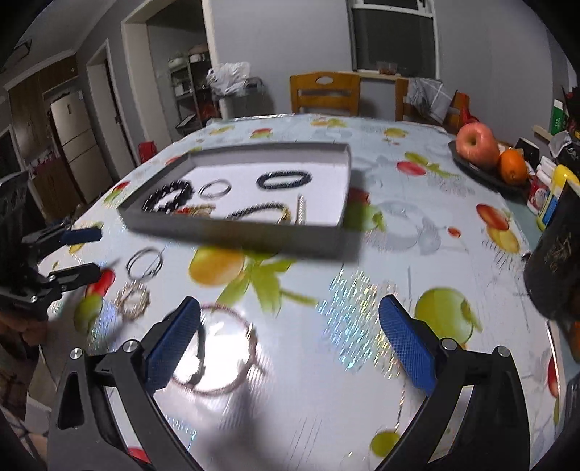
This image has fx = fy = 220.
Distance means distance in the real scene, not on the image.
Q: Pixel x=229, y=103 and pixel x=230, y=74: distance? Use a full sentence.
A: A straight line from pixel x=229, y=103 to pixel x=230, y=74 would be 38 centimeters long.
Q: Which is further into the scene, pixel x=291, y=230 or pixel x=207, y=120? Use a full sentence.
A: Comparing pixel x=207, y=120 and pixel x=291, y=230, the more distant object is pixel x=207, y=120.
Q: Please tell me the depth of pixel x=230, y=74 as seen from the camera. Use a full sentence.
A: Seen from the camera, pixel x=230, y=74 lies at a depth of 101 centimeters.
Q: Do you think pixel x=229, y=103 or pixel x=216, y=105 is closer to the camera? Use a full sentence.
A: Comparing how far pixel x=229, y=103 and pixel x=216, y=105 are from the camera, the nearer is pixel x=229, y=103.
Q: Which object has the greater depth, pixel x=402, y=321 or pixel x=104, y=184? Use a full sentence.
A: Seen from the camera, of pixel x=402, y=321 and pixel x=104, y=184 the further one is pixel x=104, y=184.
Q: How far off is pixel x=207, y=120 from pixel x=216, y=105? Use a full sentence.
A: Pixel x=207, y=120 lies at a distance from pixel x=216, y=105 of about 22 centimeters.
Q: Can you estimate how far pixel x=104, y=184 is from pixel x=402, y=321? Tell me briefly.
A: From pixel x=402, y=321 to pixel x=104, y=184 it is 386 centimeters.
